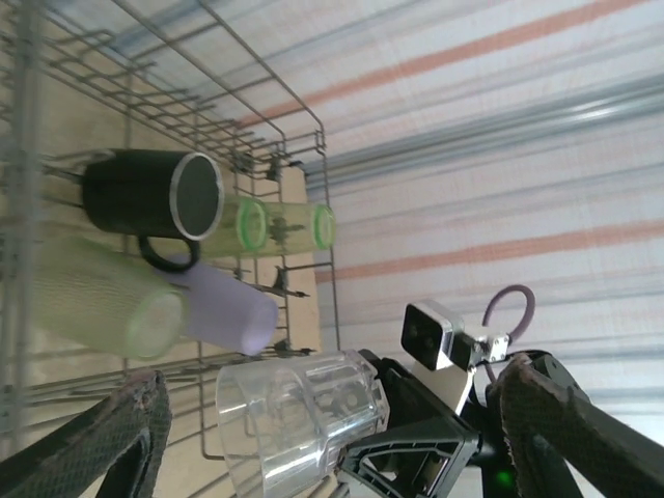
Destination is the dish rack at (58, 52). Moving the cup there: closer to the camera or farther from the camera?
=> Farther.
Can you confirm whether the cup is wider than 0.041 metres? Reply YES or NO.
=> YES.
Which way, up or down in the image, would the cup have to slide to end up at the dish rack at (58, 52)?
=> Up.
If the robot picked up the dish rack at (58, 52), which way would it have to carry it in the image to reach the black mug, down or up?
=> Down.
